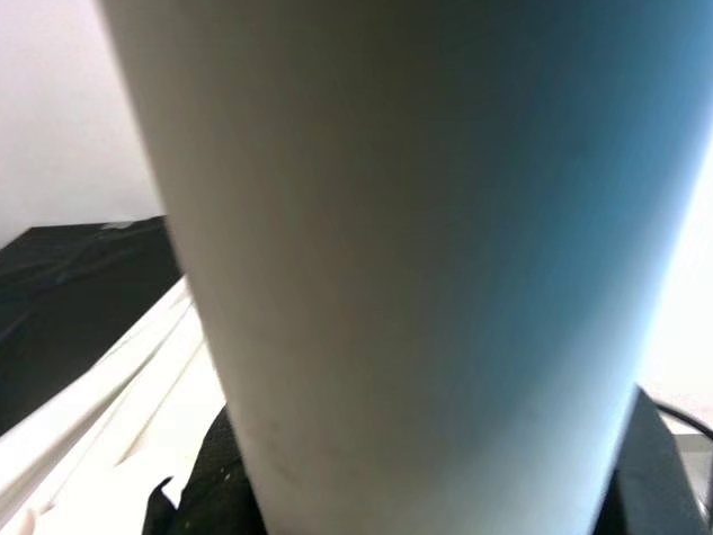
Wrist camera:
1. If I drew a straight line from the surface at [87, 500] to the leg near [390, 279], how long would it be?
Around 34.7 centimeters
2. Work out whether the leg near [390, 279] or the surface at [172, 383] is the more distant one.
The surface at [172, 383]
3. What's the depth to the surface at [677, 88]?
Around 4.2 centimeters
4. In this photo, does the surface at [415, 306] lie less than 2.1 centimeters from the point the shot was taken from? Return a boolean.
False
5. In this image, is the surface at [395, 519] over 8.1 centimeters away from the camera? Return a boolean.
False
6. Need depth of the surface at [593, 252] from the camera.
Around 4.7 centimeters
